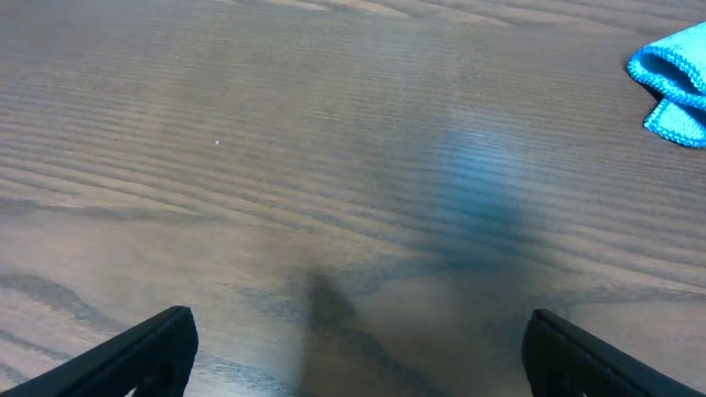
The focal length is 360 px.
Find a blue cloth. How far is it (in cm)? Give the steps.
Location: (667, 65)
Edge pixels: (666, 38), (666, 138)
Size in pixels = 138 - 38 = 100 px
Actual size ≈ 5.7 cm
Depth = focal length × actual size / size in pixels = 360 × 5.7 / 100 = 20.5 cm
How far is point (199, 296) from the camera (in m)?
0.185
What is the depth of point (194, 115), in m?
0.239
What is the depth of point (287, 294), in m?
0.182
